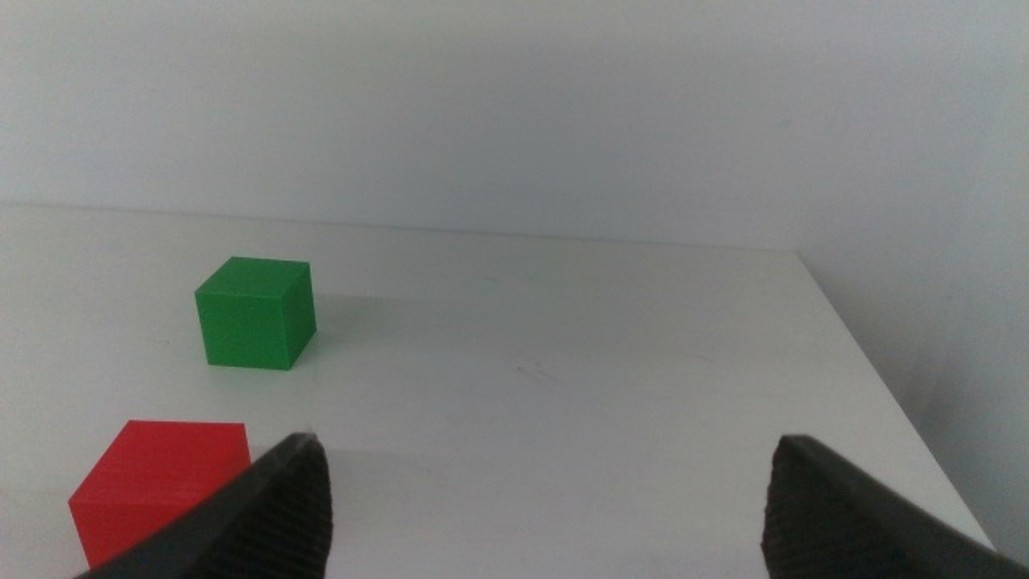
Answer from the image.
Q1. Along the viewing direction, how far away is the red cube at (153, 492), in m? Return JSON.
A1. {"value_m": 0.270}

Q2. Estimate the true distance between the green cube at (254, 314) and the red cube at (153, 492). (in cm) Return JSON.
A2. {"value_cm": 16.8}

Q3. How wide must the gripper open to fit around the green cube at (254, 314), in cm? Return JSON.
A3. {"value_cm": 7.0}

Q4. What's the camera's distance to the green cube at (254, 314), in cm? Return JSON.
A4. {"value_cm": 42.5}

